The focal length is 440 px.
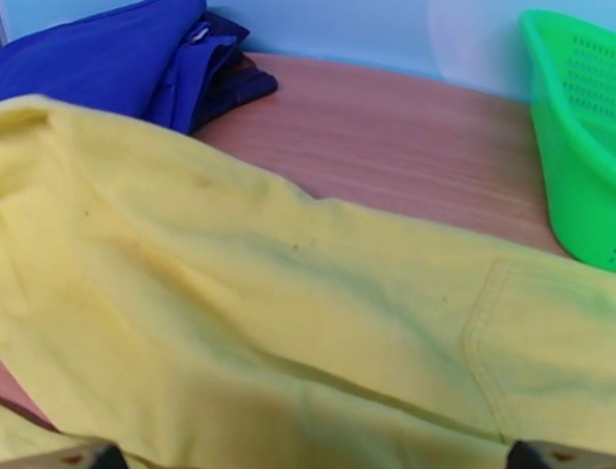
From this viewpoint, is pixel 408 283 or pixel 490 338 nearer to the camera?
pixel 490 338

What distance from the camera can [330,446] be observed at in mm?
169

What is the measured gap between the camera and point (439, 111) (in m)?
0.354

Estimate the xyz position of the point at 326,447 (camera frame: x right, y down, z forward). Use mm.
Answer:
(7, 89, 169)

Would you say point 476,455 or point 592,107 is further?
point 592,107

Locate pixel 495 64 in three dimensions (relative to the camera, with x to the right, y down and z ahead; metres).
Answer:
(0.191, -0.177, 0.395)

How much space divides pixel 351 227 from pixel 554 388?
0.147 metres

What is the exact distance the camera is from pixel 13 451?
0.161 meters

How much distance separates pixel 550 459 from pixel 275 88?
0.352m

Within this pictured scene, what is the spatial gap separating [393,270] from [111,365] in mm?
159

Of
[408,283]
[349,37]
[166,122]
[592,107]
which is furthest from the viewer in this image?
[349,37]

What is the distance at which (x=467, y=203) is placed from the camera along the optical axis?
0.921ft

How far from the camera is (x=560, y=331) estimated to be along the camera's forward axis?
20.7cm

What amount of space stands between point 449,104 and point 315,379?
27.4 cm

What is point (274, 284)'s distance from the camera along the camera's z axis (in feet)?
0.718

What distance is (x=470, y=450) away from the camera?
0.554 ft

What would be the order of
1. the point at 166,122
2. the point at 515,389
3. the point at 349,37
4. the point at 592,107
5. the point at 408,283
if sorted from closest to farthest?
1. the point at 515,389
2. the point at 408,283
3. the point at 166,122
4. the point at 592,107
5. the point at 349,37

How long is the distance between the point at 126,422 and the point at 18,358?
0.272 feet

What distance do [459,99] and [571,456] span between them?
1.150 ft

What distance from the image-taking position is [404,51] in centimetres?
42.2

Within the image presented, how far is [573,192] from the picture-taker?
8.62 inches

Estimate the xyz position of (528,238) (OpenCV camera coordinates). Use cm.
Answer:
(14.3, 0.1, 26.0)
